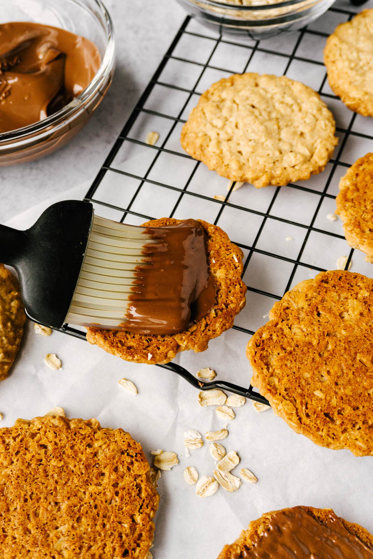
width (the cookie with crumbly texture at (x=203, y=327))	2.6 in
